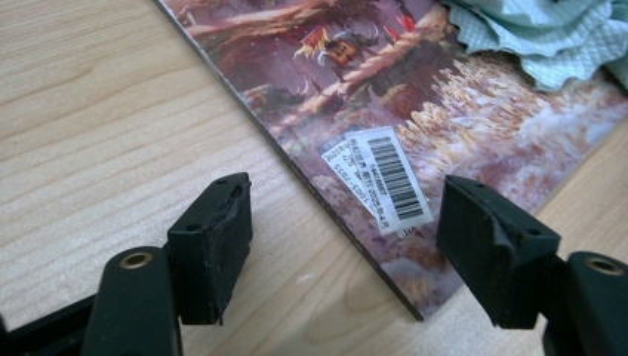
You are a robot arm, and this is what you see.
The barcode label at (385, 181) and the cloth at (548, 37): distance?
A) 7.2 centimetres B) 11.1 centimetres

B

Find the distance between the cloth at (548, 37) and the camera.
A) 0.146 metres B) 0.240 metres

A

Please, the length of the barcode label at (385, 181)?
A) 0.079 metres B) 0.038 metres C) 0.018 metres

B

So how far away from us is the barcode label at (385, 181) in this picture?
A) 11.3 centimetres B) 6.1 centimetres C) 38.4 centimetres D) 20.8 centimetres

A

